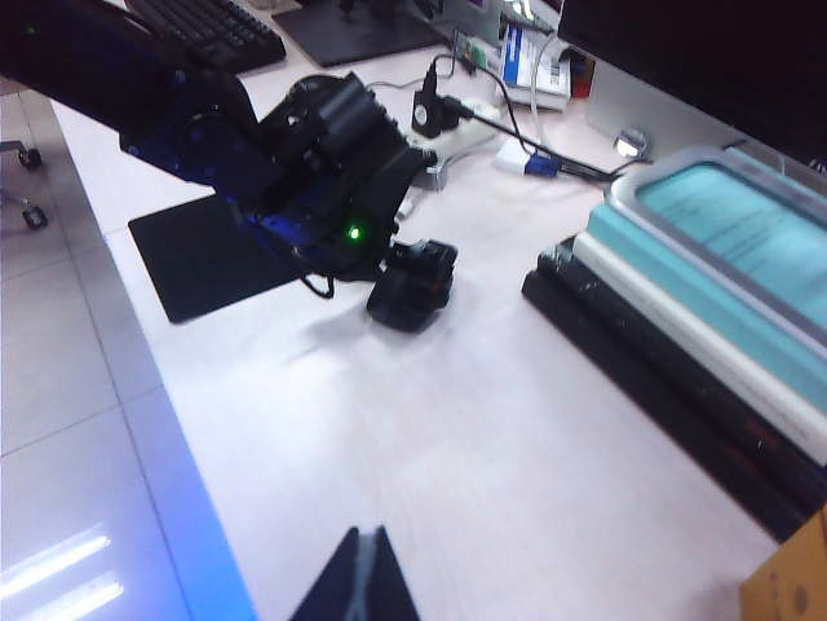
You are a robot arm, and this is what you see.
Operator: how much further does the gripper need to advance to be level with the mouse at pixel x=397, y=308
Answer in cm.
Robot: 36.8 cm
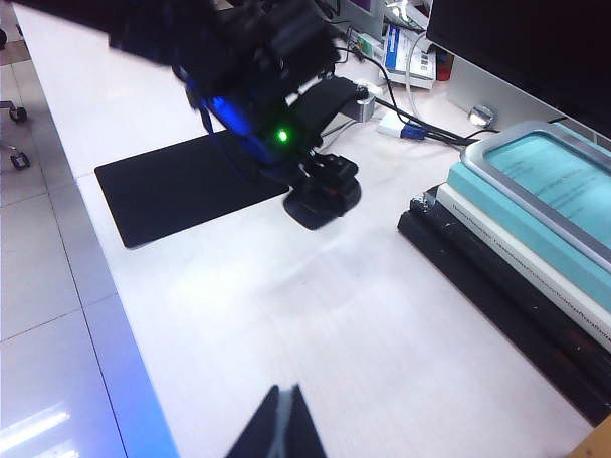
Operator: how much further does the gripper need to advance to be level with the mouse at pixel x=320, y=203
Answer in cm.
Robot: 32.0 cm
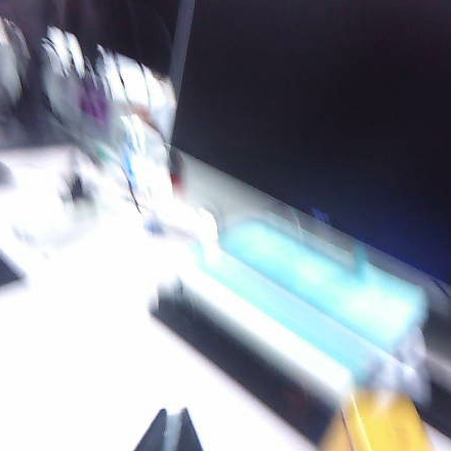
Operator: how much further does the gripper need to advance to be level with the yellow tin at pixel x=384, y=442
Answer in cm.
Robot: 15.7 cm
